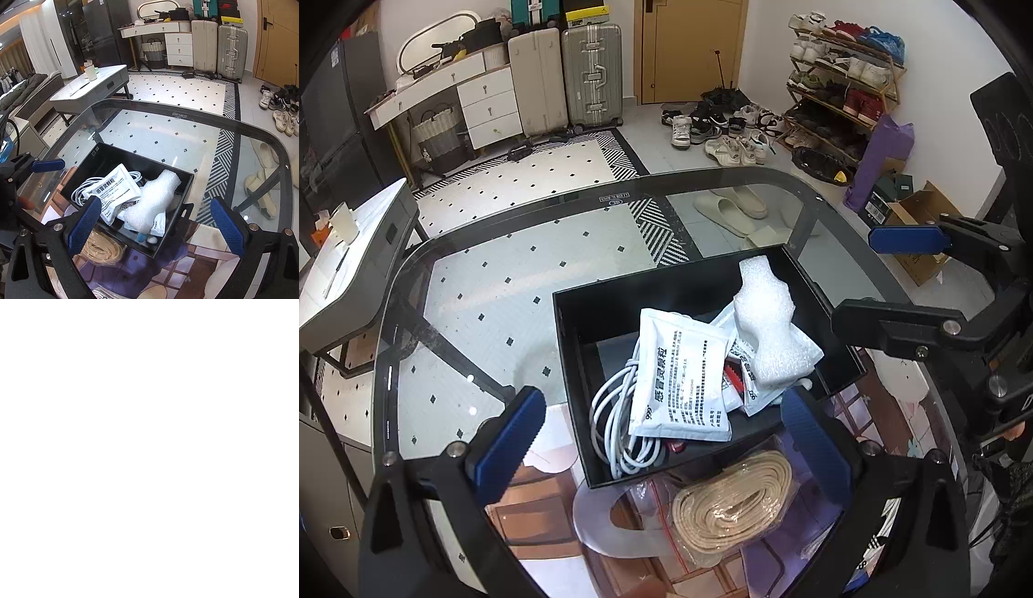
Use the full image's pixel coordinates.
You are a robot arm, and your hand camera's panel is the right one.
Question: Is it the spot at column 897, row 295 or the white foam roll at column 767, row 323 that's farther from the camera?
Answer: the spot at column 897, row 295

Question: Check whether the distance from the camera to the white printed packet at column 680, row 368 is below 25 cm.
Answer: yes

Question: Tell me how much more distant the spot at column 842, row 202 is than the spot at column 651, row 511.
Answer: 104.3 cm

